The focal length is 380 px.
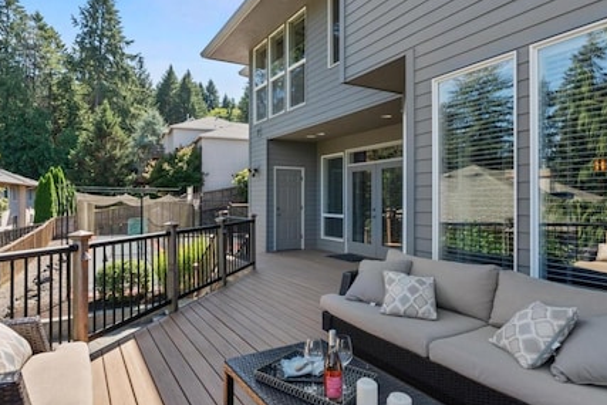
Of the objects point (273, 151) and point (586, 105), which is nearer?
point (586, 105)

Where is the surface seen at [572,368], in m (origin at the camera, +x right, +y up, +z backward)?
(1.36, -0.85, -2.09)

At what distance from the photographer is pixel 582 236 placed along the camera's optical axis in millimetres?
2938

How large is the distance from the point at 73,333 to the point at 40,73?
2763 cm

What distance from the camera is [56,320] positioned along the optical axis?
530 cm

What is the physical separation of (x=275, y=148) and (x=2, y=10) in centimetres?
2690

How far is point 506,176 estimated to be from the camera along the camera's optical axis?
338 cm

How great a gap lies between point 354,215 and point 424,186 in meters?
4.31

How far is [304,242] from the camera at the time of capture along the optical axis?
30.3 feet

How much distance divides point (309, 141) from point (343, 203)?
1847 millimetres

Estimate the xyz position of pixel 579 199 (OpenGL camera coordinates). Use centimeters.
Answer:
(199, 3, -293)

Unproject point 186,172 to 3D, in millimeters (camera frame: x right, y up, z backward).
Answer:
(-6029, 1553, -18774)

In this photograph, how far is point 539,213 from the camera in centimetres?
316

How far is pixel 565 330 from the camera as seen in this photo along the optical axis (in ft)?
7.53

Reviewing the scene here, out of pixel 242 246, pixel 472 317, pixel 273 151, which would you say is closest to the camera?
pixel 472 317

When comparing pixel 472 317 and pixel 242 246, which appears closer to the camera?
pixel 472 317

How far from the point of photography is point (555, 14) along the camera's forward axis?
2969mm

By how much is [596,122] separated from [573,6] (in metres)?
0.87

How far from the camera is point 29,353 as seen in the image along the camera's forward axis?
2.18m

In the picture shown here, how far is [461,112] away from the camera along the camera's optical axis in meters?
3.75

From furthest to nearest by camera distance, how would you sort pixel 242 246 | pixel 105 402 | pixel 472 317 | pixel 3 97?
pixel 3 97 → pixel 242 246 → pixel 472 317 → pixel 105 402

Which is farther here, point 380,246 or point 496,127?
point 380,246

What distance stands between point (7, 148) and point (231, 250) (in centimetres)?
2278
